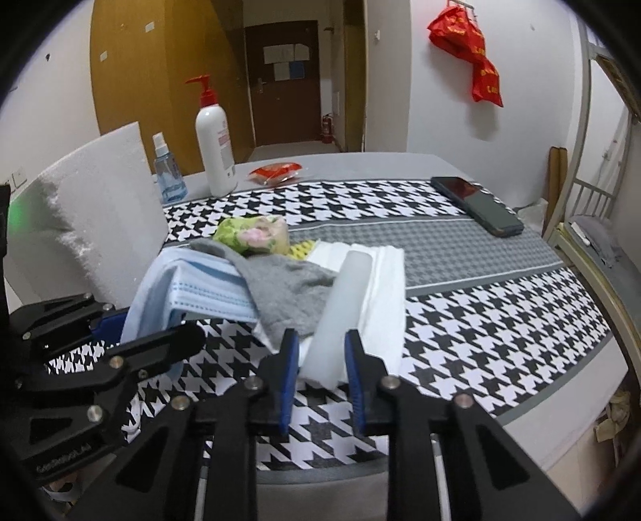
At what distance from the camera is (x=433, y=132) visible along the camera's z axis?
1099 mm

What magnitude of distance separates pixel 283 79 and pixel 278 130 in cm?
84.4

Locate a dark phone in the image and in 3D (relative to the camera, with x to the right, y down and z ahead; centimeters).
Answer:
(477, 205), at (22.3, -9.6, 29.0)

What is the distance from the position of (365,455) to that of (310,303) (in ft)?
0.33

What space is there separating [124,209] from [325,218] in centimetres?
22.6

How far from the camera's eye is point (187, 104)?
1103mm

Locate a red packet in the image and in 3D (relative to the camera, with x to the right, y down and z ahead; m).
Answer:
(277, 173), at (-0.067, -0.151, 0.350)

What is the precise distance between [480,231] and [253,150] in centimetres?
366.5

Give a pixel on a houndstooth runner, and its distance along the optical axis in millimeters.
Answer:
[501,305], 180 millimeters

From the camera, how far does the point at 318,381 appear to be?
0.416 ft

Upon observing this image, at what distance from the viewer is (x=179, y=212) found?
0.33 meters

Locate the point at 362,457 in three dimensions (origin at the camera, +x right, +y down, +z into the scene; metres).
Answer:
(0.023, 0.104, 0.108)

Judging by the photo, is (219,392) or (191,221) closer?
(219,392)

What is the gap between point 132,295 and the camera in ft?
0.60

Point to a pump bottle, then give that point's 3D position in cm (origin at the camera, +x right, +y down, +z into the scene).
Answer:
[214,152], at (-15.4, -17.4, 30.2)

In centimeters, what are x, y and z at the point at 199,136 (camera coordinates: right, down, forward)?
(-17.5, -19.6, 28.2)

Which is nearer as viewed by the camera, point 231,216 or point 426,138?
point 231,216

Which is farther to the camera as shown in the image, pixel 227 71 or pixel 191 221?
pixel 227 71

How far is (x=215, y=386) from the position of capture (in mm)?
143

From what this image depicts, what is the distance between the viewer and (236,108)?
7.368 feet

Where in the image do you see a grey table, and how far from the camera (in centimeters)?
(401, 168), 41.6 centimeters

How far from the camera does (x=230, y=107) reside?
2057 millimetres

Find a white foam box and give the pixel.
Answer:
(100, 225)
